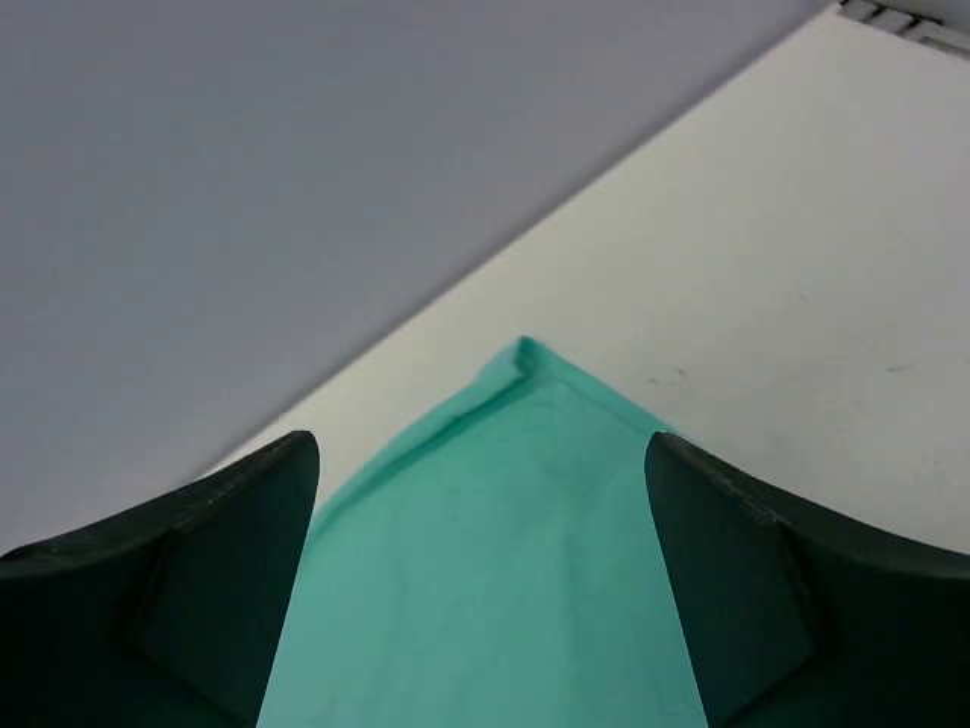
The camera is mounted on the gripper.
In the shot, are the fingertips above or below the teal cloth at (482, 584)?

In the shot, the fingertips are above the teal cloth at (482, 584).

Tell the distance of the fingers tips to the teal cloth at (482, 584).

About 8 inches straight-line.

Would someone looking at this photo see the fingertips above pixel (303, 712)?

Yes.

